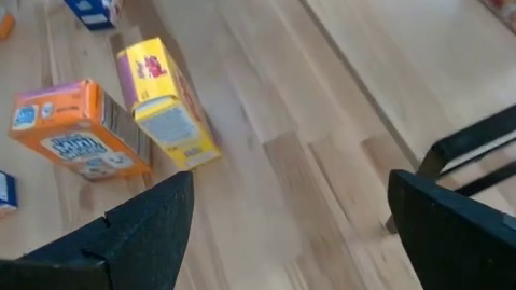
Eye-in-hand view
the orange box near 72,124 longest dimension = 13 centimetres
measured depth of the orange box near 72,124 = 29 centimetres
